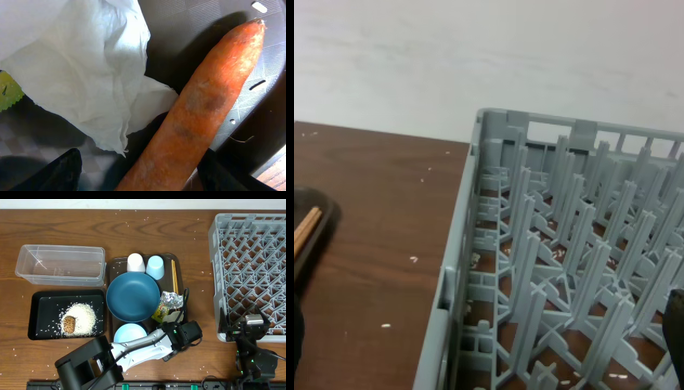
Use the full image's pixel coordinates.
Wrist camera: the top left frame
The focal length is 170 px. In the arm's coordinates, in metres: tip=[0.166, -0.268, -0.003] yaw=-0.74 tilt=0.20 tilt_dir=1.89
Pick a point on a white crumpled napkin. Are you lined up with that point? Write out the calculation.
White crumpled napkin: pixel (74, 58)
Going straight down, the gripper lands at: (137, 156)
Offset right in the picture ≈ -0.024 m
Offset up in the picture ≈ 0.054 m
Picture right, in the arm's axes = (cos(yaw), sin(yaw)) = (cos(-0.74), sin(-0.74)) = (0.738, -0.674)
Picture up, in the arm's axes = (-sin(yaw), cos(yaw)) = (0.674, 0.738)
Move = offset right * picture right + offset up * picture up = -0.024 * (0.738, -0.674) + 0.054 * (0.674, 0.738) = (0.019, 0.056) m
New position = tip + move = (0.166, -0.268) + (0.019, 0.056) = (0.185, -0.212) m
Distance to move = sqrt(0.019^2 + 0.056^2) = 0.059 m
Lined up (within 0.02 m)? 0.059 >= 0.02, so no
